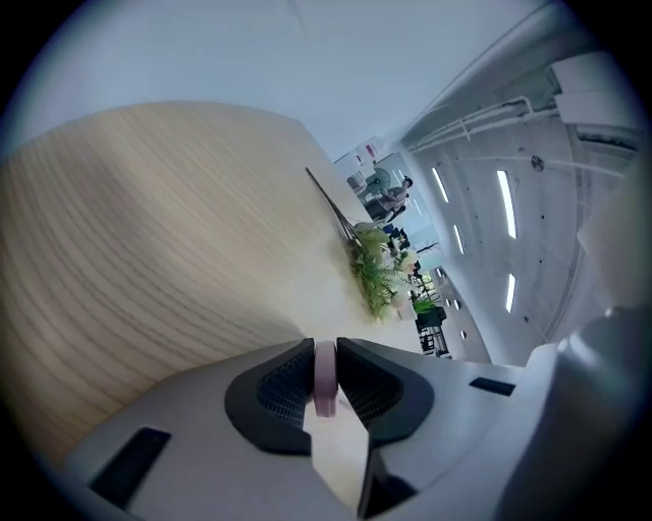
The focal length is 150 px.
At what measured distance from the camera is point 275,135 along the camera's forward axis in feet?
0.820

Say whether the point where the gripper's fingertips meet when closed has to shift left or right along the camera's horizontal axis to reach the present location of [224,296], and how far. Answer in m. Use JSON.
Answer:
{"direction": "left", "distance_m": 0.069}

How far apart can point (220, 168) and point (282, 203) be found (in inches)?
3.12

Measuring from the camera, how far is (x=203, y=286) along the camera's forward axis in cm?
7.5

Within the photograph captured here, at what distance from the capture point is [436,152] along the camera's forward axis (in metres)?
3.313

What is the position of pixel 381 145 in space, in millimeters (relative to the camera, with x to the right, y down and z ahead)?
(837, -1749, 1871)

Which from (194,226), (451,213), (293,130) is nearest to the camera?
(194,226)

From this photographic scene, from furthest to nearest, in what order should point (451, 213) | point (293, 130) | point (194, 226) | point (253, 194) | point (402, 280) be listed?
point (451, 213) > point (293, 130) > point (402, 280) > point (253, 194) > point (194, 226)

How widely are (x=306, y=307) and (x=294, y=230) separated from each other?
89 millimetres

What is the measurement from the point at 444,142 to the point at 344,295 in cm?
524.2

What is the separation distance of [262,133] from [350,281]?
295mm

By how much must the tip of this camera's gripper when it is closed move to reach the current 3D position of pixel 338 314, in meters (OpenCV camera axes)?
(0.009, 0.008, 0.067)

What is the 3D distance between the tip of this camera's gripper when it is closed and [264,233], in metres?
0.104

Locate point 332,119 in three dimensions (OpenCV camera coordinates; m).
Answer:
(0.050, -0.905, 0.760)

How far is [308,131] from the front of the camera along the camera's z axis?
21.56 inches

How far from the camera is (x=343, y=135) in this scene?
117.7 centimetres

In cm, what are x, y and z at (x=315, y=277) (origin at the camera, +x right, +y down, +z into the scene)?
(-1.0, 1.6, 17.0)

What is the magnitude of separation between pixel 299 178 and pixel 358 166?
7.668 feet

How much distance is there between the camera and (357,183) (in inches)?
109.65

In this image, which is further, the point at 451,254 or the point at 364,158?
the point at 451,254

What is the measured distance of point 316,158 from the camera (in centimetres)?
42.2

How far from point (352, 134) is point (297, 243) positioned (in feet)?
5.666

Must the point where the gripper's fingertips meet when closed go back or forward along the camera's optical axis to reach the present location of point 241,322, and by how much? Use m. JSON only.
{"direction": "back", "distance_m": 0.024}

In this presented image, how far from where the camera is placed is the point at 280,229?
154 millimetres

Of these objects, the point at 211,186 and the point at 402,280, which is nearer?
the point at 211,186

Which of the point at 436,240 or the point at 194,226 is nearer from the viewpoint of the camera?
the point at 194,226

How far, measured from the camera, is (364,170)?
2414mm
